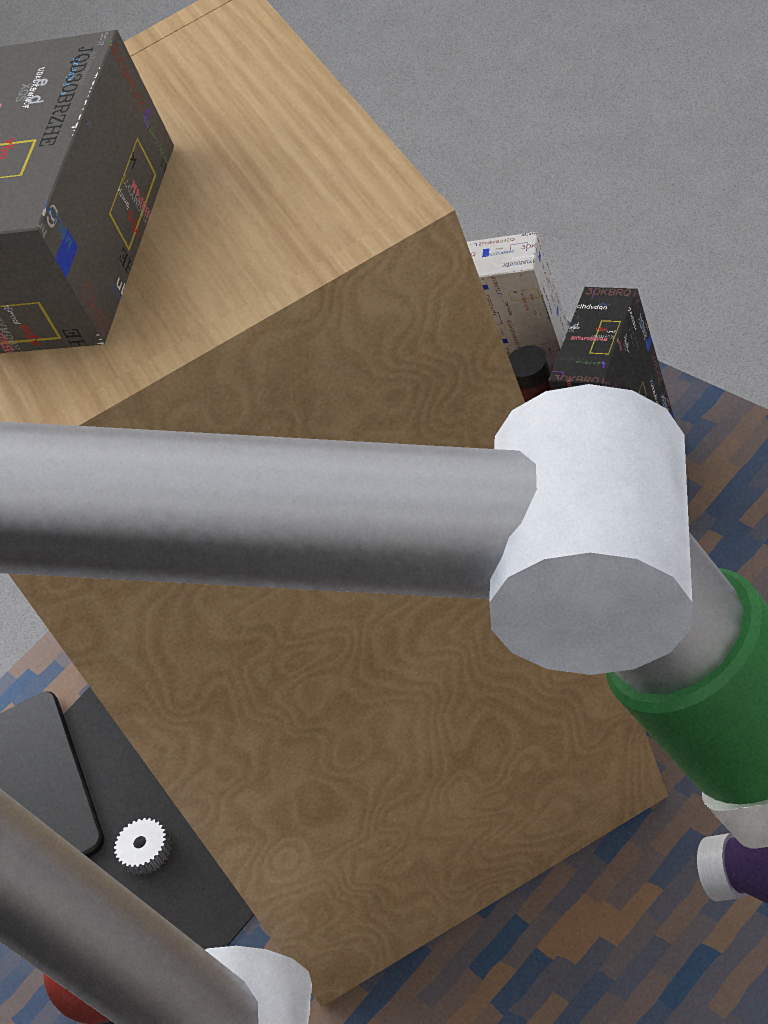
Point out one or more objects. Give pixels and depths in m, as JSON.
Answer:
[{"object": "gear", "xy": [143, 846], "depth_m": 1.370}]

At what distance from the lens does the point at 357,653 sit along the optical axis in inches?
42.01

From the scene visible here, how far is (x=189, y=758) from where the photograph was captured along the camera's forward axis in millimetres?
1061

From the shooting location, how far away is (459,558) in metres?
0.72

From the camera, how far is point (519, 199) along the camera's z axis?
274.5 cm

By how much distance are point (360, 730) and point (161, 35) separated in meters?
0.40

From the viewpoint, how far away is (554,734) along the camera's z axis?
3.905ft

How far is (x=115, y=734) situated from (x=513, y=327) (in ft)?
1.37

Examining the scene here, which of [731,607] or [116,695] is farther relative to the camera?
[116,695]

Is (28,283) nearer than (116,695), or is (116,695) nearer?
(28,283)

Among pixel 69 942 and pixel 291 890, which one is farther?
pixel 291 890

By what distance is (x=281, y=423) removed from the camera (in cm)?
94.1

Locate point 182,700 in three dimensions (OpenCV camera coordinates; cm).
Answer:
(-10.5, 9.8, 103.1)

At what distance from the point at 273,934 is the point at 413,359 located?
1.364 feet

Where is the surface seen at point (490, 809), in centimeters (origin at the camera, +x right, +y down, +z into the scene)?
(6.5, 18.2, 121.0)

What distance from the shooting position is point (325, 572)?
72.5 cm

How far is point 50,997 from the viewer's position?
128.0cm

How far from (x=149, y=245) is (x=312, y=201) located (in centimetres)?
8.3
